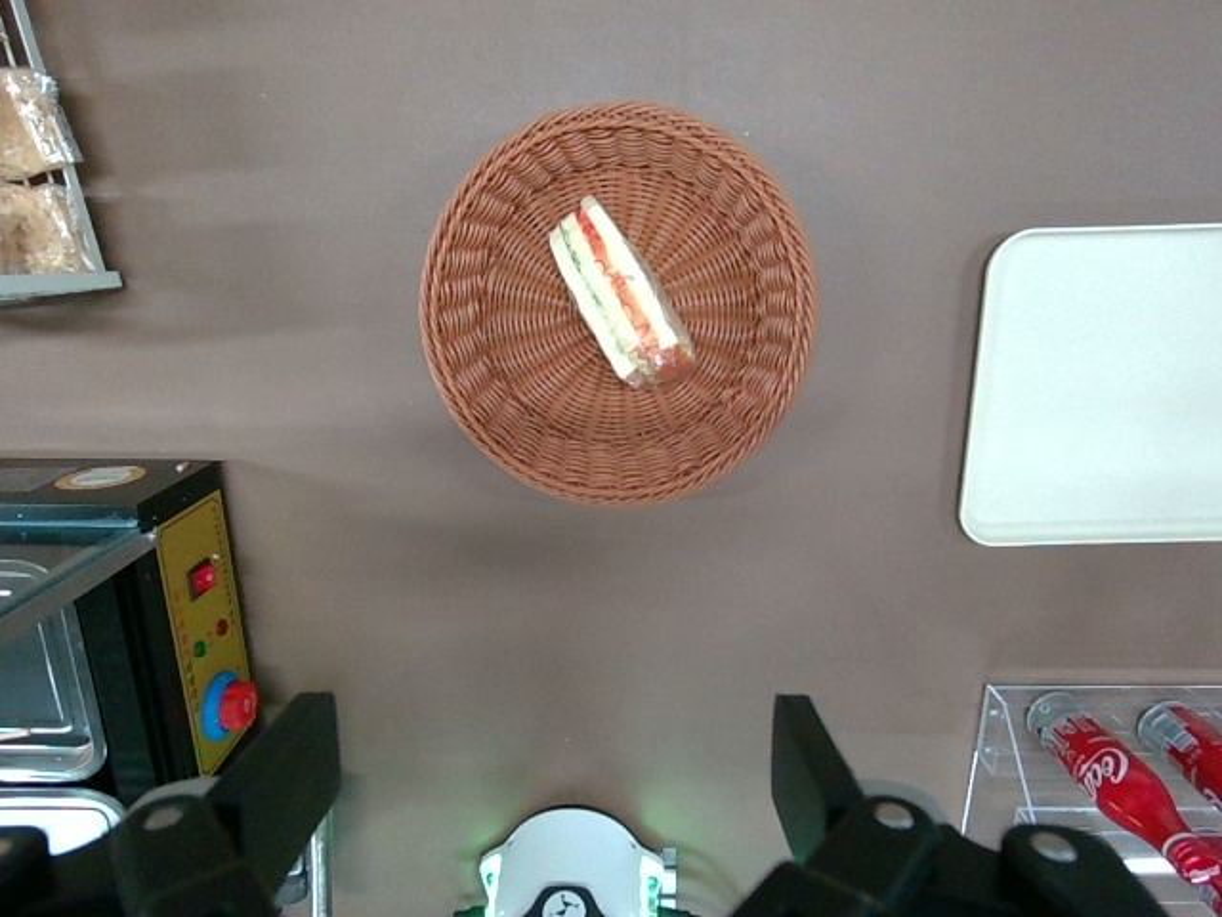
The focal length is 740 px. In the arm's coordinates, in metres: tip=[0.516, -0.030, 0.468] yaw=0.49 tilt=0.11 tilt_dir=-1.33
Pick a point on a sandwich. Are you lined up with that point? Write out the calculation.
Sandwich: at (621, 291)
Spot straight below the gripper: (612, 383)
Offset right in the picture ≈ 0.009 m
Offset up in the picture ≈ 0.076 m
Picture right, in the arm's axes = (cos(yaw), sin(yaw)) = (cos(0.49), sin(0.49)) = (0.882, 0.471)
Picture up, in the arm's axes = (-sin(yaw), cos(yaw)) = (-0.471, 0.882)
Move = offset right * picture right + offset up * picture up = 0.009 * (0.882, 0.471) + 0.076 * (-0.471, 0.882) = (-0.028, 0.071) m
Target = tip + move = (0.516, -0.030) + (-0.028, 0.071) = (0.488, 0.041) m
Length of the move = sqrt((-0.028)^2 + 0.071^2) = 0.076 m
Lined up (within 0.02 m)? 0.076 >= 0.02, so no
